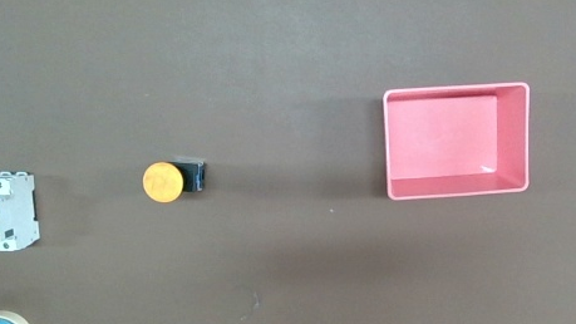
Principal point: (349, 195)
Where would the yellow button be in the camera's coordinate system (x right, y down, z forward)? Give x, y, z in cm.
-17.7, -1.3, 46.1
